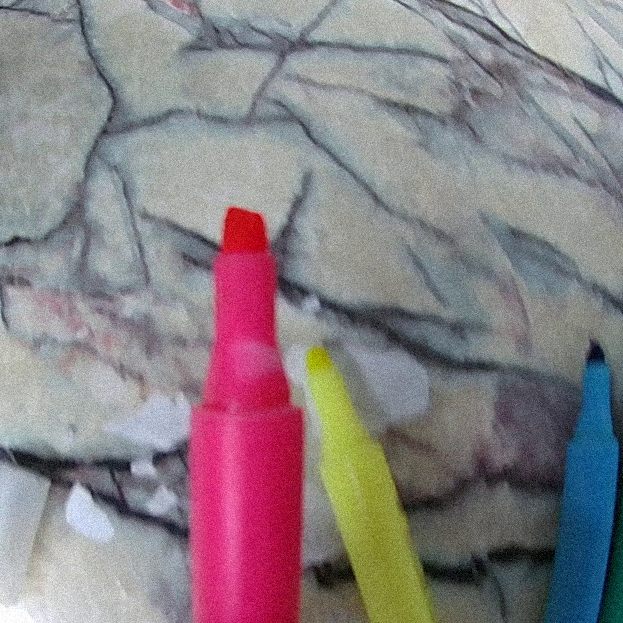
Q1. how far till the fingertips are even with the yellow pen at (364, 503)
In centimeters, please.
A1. Depth-wise, along the approach, the yellow pen at (364, 503) lies in front of the fingers by 2.8 centimetres.

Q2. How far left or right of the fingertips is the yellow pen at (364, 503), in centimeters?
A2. Laterally, the yellow pen at (364, 503) lies away from the gripper tips by 2.3 centimetres right.

